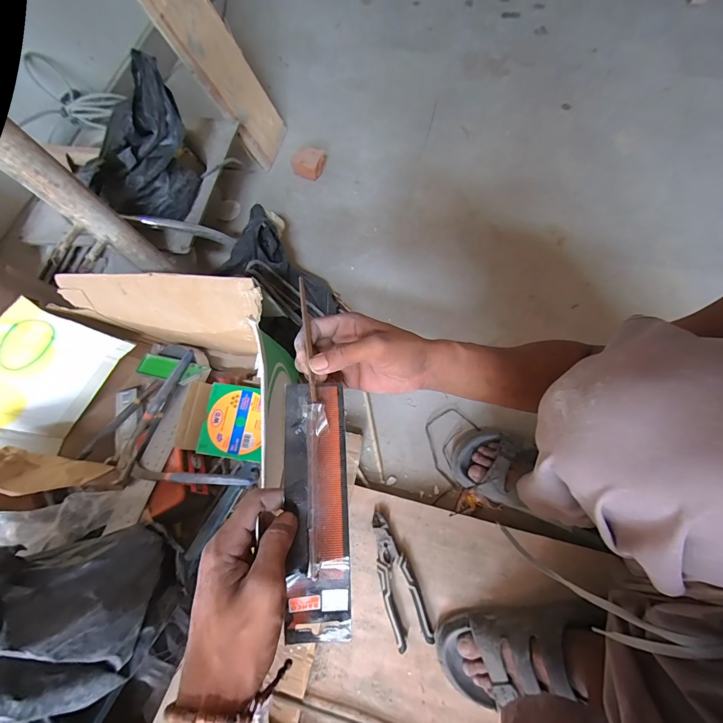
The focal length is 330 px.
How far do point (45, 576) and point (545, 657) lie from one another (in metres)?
0.574

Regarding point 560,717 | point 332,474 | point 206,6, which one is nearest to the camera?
point 332,474

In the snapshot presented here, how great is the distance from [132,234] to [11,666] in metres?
0.504

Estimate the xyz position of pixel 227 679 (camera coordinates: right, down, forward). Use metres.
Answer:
(-0.074, 0.175, 0.183)

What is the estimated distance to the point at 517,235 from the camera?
73.0 centimetres

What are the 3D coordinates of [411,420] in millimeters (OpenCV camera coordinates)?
(92, 109, 619)

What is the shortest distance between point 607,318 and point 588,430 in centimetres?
61.6

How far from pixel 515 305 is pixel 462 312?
0.367 ft

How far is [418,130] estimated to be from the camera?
832 mm

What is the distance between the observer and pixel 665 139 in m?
0.779

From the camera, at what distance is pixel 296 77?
93.1 centimetres

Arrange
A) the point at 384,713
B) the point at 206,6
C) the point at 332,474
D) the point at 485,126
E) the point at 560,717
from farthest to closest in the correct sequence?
the point at 485,126
the point at 206,6
the point at 384,713
the point at 560,717
the point at 332,474

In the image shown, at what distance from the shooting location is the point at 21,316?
437 mm

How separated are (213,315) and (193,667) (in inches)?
14.74

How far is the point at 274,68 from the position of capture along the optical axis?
934 millimetres

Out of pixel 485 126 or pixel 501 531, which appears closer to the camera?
pixel 501 531

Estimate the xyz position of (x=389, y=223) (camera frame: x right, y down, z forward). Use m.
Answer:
(0.062, -0.312, 0.751)

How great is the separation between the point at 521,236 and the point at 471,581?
0.675m

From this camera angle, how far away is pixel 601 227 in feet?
2.381

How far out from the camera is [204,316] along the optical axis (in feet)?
1.517

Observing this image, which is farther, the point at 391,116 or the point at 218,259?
the point at 391,116

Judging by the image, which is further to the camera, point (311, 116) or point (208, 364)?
point (311, 116)

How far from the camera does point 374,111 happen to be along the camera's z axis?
85.2cm
